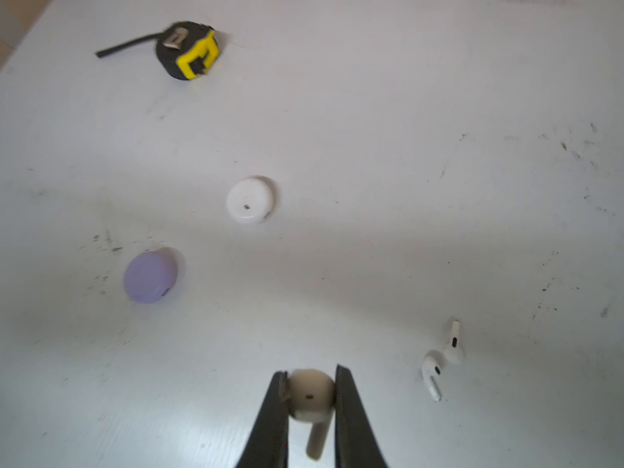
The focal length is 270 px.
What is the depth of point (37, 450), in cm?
25.2
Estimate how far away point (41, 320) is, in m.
0.29
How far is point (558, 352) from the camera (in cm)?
22.4
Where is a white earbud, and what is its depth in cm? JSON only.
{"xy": [312, 385], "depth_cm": 9.0}
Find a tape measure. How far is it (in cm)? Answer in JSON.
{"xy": [187, 45], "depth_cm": 35.6}
